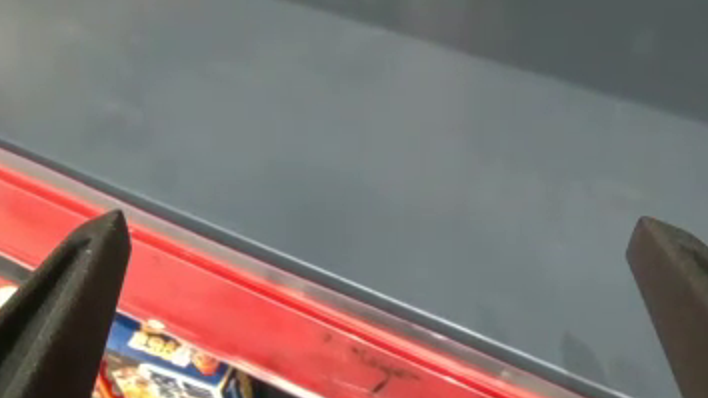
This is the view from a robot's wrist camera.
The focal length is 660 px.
Query: I want the one farther from the camera, the spot at pixel column 513, row 157 or the spot at pixel column 529, row 57.
Result: The spot at pixel column 529, row 57.
Query: Where along the depth axis is the spot at pixel column 443, row 21, counting from the camera (cm)?
Result: About 36.4 centimeters.
Query: Can you measure the spot at pixel column 195, row 73 to the spot at pixel column 431, row 115 (cm)?
Result: About 11.6 centimeters.
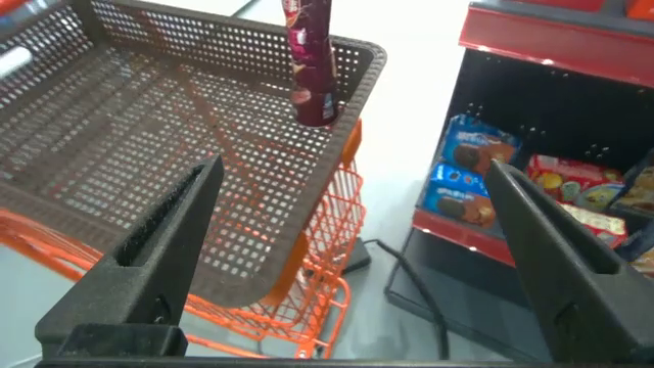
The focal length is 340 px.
Query: I want the one farther from the camera, the spot at pixel column 608, row 28 or the spot at pixel column 629, row 244.
Result: The spot at pixel column 629, row 244.
Query: Where along the depth axis is the spot at pixel column 529, row 159, counting from the camera (cm)?
Result: About 61.1 centimeters.
Query: Can you measure the spot at pixel column 417, row 269 to the spot at pixel column 63, row 338 (cm)?
Result: About 94.3 centimeters.
